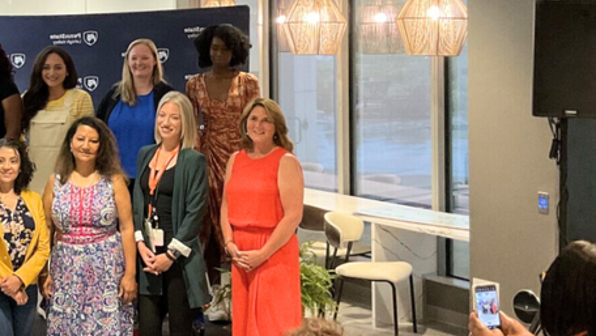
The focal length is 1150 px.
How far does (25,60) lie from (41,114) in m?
1.47

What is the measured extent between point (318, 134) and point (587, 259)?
7783 mm

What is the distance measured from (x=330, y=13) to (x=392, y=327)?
2.42 metres

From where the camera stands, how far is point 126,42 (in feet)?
25.4

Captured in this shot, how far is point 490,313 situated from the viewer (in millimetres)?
3131

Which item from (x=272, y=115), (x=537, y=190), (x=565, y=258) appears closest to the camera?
(x=565, y=258)

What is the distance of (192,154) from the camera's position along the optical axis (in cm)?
586

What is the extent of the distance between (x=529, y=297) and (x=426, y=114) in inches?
199

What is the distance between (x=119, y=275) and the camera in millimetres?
5772

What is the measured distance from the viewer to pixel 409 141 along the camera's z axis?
30.6 feet

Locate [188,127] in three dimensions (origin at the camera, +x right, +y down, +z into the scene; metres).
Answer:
(-0.56, -0.21, 5.92)

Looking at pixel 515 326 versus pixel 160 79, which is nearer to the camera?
pixel 515 326

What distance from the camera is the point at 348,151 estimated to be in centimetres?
991

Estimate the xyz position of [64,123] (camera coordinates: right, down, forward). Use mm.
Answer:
(-1378, -263, 6712)

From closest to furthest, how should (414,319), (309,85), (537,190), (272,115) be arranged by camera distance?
1. (272,115)
2. (537,190)
3. (414,319)
4. (309,85)

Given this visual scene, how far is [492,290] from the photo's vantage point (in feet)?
10.8

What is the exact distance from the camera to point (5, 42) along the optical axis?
26.7 ft

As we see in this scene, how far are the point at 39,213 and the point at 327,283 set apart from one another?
5.75 feet

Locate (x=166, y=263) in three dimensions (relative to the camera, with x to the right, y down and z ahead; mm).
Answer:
(-667, 485, 5808)

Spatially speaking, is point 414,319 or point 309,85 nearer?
point 414,319

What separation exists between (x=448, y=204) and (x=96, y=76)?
295 cm

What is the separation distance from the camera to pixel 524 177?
703 cm

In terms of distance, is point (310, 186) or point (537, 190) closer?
point (537, 190)
